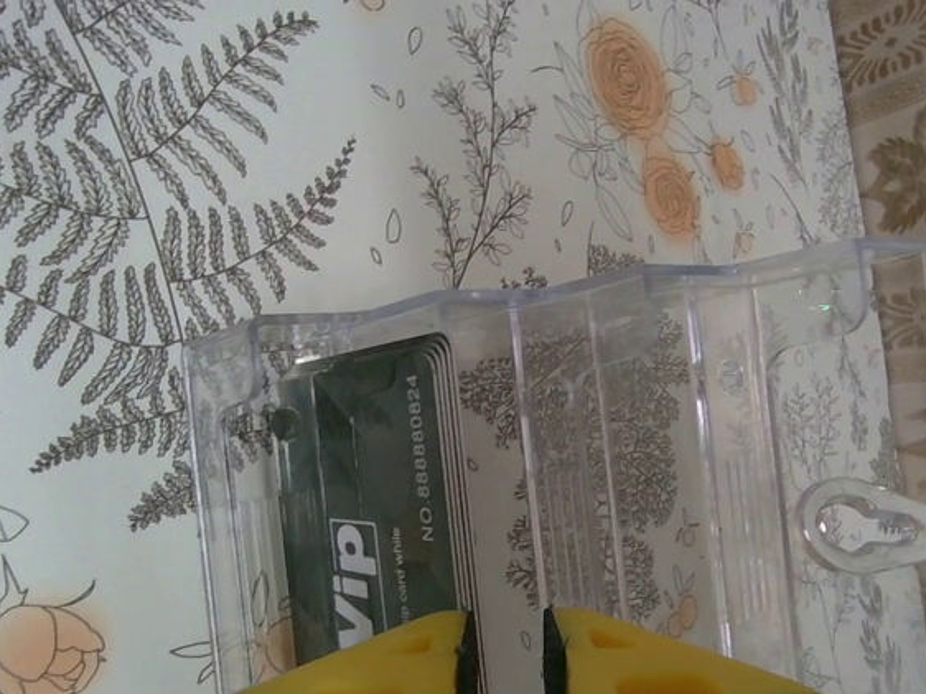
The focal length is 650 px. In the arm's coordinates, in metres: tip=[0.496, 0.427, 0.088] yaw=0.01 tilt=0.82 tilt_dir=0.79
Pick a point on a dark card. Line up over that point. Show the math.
Dark card: at (360, 497)
Spot straight below the gripper: (333, 579)
Offset right in the image: about -0.009 m, ignoring height (the point only appears right of the landing spot because of the viewpoint)
Offset up in the image: about 0.020 m
Image right, in the arm's axes = (cos(yaw), sin(yaw)) = (cos(0.01), sin(0.01)) = (1.000, 0.010)
Image up, in the arm's axes = (-sin(yaw), cos(yaw)) = (-0.010, 1.000)
Move = offset right * image right + offset up * image up = -0.009 * (1.000, 0.010) + 0.020 * (-0.010, 1.000) = (-0.009, 0.020) m
Target = tip + move = (0.496, 0.427) + (-0.009, 0.020) = (0.487, 0.447) m
Distance to move = sqrt((-0.009)^2 + 0.020^2) = 0.022 m
Lined up already (within 0.02 m)? 0.022 >= 0.02, so no
